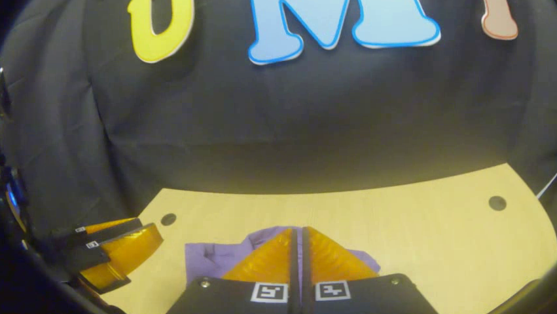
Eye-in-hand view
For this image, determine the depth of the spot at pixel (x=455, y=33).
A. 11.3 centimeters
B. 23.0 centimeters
B.
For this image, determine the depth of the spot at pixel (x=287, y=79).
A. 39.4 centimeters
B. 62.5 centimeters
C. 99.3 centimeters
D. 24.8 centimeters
A.
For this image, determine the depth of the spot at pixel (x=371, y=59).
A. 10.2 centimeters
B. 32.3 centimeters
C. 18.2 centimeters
B.
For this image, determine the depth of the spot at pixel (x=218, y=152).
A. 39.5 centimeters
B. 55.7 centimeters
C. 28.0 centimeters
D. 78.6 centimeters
B.
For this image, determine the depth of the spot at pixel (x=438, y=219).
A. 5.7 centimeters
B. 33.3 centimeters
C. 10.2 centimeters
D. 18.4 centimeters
B.
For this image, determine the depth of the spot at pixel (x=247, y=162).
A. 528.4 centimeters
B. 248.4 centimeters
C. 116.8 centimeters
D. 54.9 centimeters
D.
